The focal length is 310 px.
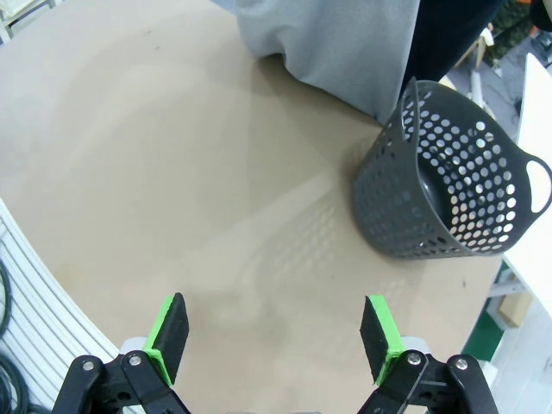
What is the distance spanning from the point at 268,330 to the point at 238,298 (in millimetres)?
63

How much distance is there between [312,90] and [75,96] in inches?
17.73

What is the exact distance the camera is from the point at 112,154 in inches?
17.58

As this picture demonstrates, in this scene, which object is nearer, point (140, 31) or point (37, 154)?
point (37, 154)

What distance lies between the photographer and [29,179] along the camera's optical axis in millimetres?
402

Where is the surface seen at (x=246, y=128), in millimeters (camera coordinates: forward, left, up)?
(508, 51, 144)

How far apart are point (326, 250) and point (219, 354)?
22.3cm

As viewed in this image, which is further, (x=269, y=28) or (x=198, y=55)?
(x=198, y=55)

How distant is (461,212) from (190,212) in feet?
1.51

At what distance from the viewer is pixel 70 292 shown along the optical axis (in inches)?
14.78

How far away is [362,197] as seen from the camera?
1.459ft

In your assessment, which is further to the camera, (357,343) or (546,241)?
(546,241)

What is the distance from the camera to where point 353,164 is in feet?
1.75

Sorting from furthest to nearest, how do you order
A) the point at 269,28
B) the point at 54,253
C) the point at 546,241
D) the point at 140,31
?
1. the point at 546,241
2. the point at 140,31
3. the point at 269,28
4. the point at 54,253

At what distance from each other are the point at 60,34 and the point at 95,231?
1.580 ft

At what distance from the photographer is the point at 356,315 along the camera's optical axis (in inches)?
18.03

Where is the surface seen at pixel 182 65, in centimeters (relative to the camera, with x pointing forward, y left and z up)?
(52.0, 17.7, 27.7)

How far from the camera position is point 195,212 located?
0.45m

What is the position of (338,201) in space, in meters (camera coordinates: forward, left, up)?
(0.505, -0.101, 0.021)

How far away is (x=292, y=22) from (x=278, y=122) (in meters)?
0.17

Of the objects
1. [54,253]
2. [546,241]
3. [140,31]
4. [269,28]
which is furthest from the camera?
[546,241]

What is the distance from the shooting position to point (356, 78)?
499 millimetres

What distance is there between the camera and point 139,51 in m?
0.51
